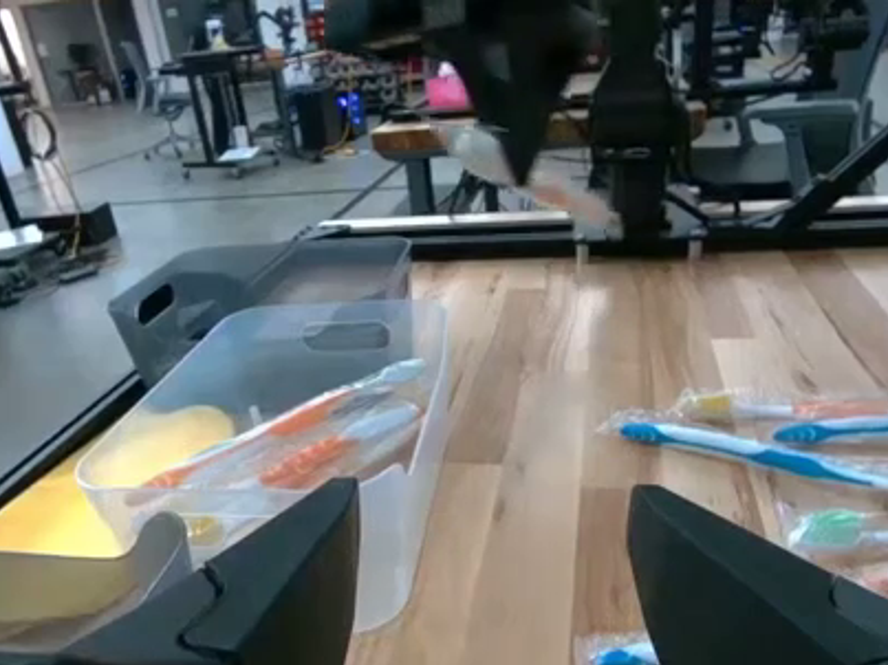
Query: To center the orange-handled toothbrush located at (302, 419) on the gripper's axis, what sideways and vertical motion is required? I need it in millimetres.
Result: 81 millimetres left and 81 millimetres down
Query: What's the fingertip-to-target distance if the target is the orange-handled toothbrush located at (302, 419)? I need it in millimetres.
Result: 278 millimetres
